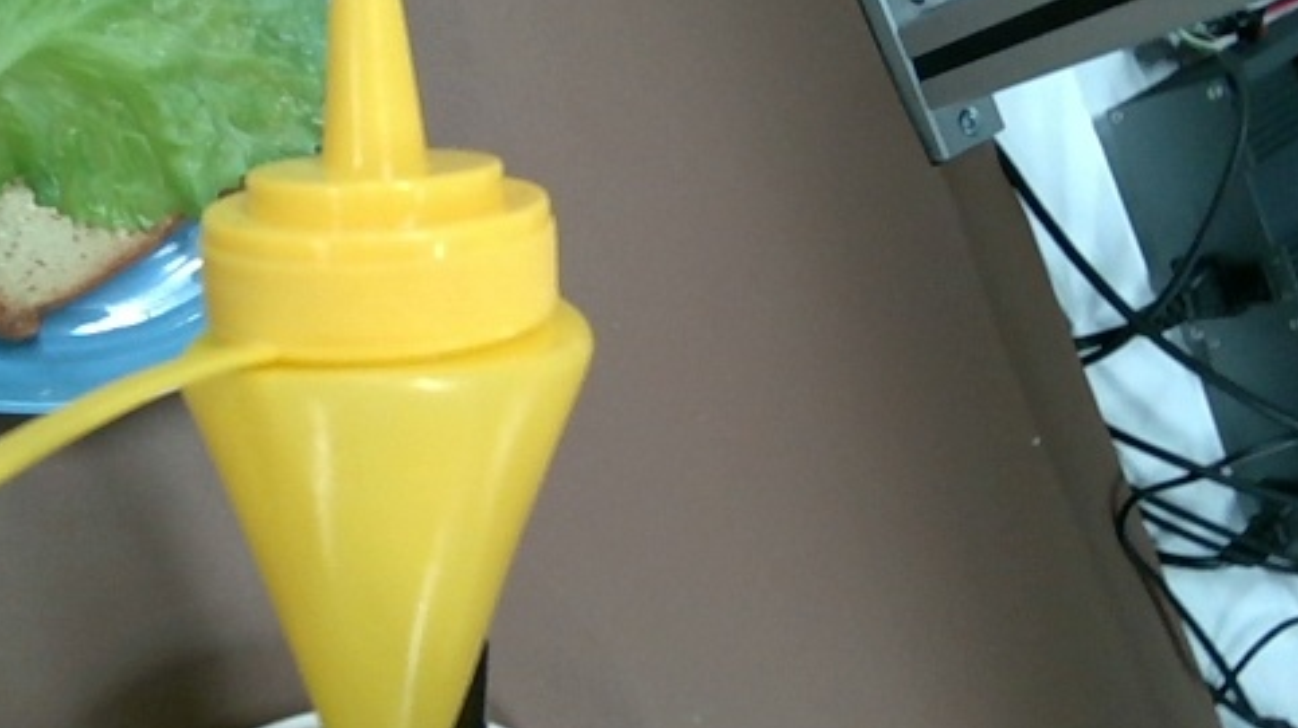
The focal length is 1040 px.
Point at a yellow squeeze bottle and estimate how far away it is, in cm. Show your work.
Pixel: (382, 452)
Edges: (220, 471), (587, 355)
Apparent size = √((587 - 220)² + (471 - 355)²) = 385 px
True size ≈ 3.9 cm
Distance = focal length × true size / apparent size = 1040 × 3.9 / 385 = 10.5 cm
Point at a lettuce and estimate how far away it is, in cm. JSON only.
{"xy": [108, 33], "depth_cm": 26.5}
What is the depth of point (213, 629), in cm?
30.9
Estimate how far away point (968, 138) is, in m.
0.44
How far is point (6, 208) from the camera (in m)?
0.28
